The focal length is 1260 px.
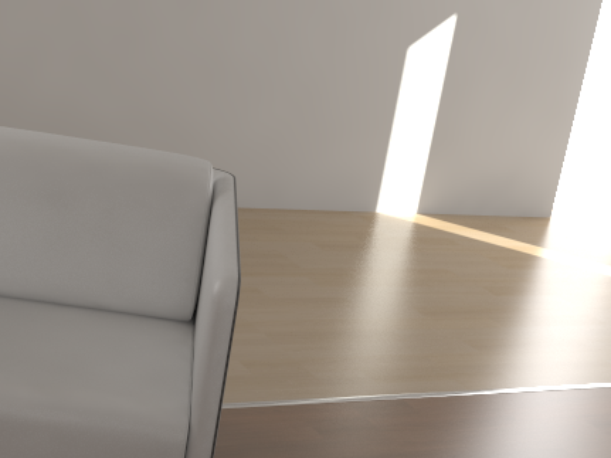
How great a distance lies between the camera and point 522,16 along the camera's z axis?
5.93 metres

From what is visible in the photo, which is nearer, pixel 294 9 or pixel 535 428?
pixel 535 428

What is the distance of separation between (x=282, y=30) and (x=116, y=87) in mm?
765

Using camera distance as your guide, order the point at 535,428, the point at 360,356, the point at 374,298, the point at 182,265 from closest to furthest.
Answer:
1. the point at 182,265
2. the point at 535,428
3. the point at 360,356
4. the point at 374,298

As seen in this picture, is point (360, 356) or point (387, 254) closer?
point (360, 356)

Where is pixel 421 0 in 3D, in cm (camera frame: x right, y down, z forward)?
(51, -100, 565)

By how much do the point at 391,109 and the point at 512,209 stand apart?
0.93m

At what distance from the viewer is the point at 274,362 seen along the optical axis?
12.4ft

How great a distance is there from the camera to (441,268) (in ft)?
16.8

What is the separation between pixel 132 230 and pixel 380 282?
6.71 ft

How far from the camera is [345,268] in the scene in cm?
487

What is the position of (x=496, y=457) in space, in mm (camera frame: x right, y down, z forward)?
(516, 615, 3365)

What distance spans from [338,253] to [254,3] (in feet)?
3.59

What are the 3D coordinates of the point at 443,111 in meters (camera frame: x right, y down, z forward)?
(0.64, -0.54, 5.88)

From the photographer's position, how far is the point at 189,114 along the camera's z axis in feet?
17.3

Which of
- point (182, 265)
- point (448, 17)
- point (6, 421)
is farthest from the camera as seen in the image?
point (448, 17)

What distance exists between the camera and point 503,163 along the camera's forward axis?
20.2ft

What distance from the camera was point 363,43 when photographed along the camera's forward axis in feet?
18.3

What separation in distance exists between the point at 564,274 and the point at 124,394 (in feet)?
10.9

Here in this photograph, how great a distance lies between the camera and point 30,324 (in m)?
2.69

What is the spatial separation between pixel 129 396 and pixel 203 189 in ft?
2.19

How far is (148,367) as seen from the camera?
2546 mm

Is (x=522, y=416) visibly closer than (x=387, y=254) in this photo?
Yes
